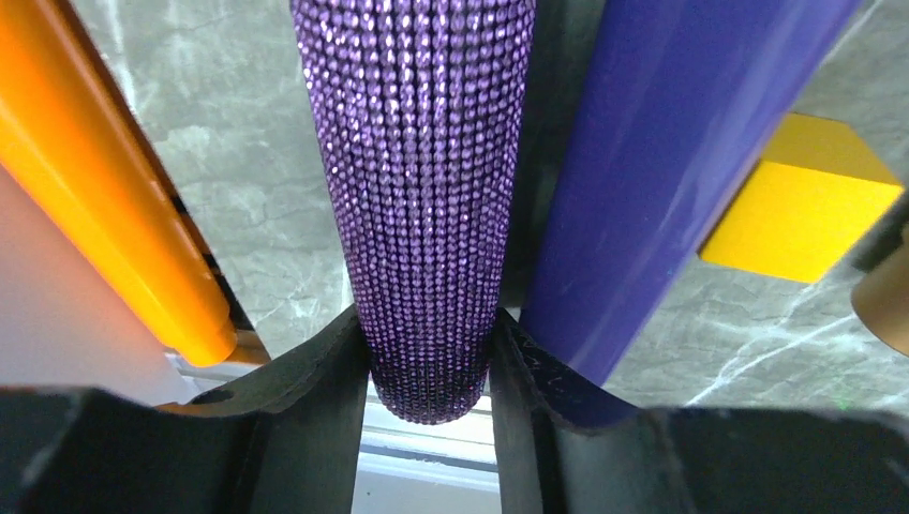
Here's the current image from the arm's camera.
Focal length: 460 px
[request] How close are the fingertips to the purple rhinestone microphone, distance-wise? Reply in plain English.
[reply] The separation between the fingertips and the purple rhinestone microphone measures 9.3 centimetres.
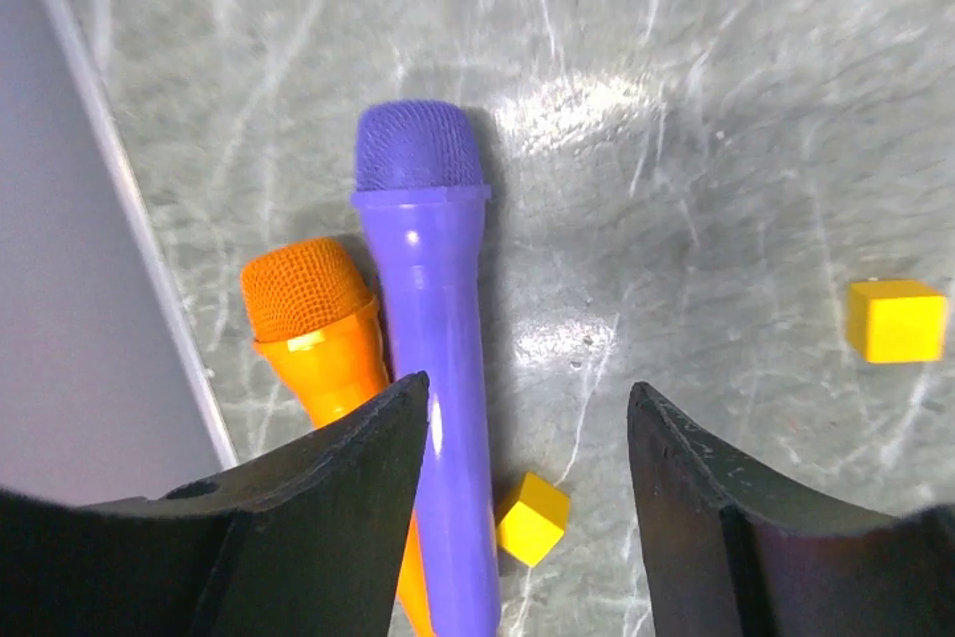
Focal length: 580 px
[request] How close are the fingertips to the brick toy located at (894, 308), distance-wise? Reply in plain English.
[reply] The separation between the fingertips and the brick toy located at (894, 308) measures 14.0 centimetres.
